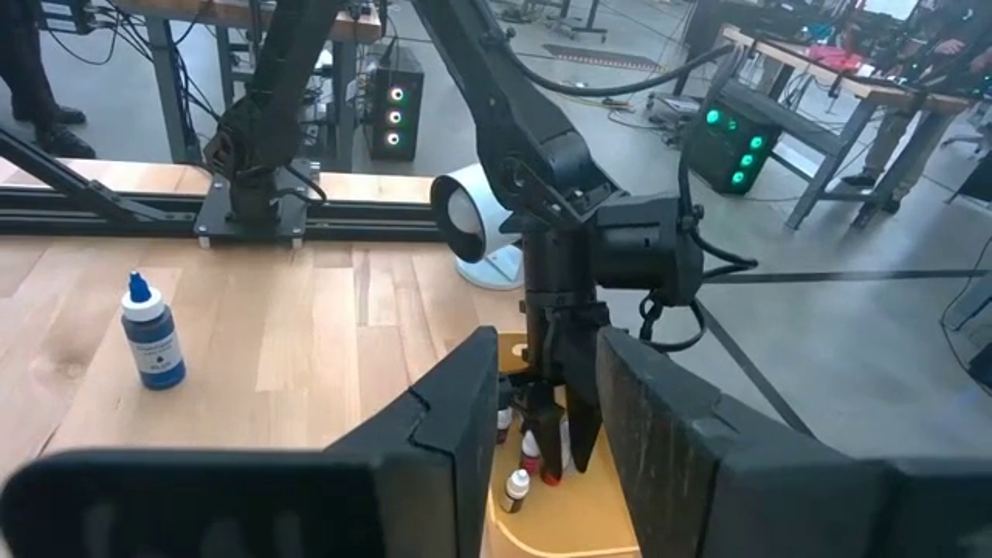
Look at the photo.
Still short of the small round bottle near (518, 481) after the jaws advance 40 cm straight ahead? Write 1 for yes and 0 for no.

0

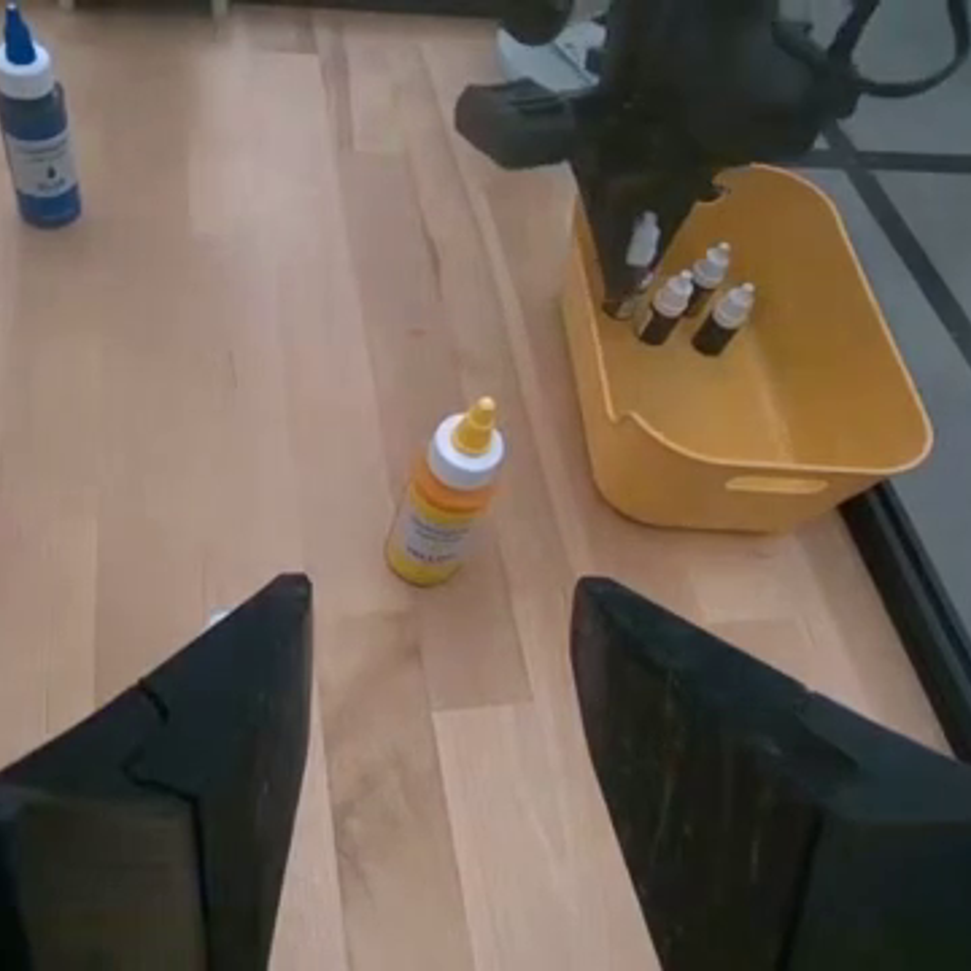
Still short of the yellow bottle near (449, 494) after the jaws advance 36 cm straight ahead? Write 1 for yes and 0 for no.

0

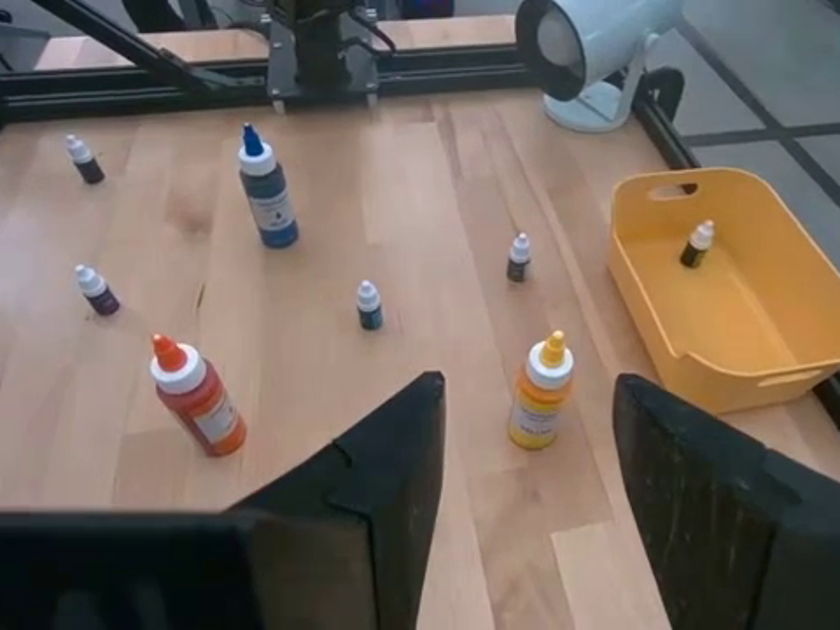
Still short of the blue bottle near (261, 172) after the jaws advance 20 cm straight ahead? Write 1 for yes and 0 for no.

1

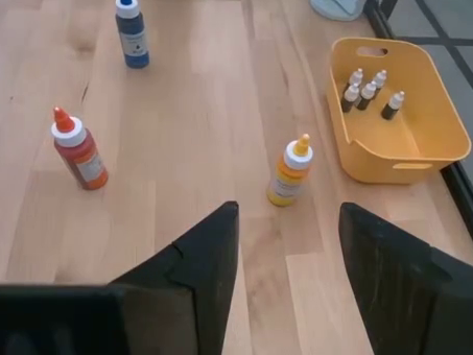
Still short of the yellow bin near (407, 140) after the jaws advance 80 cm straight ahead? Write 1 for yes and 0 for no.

0

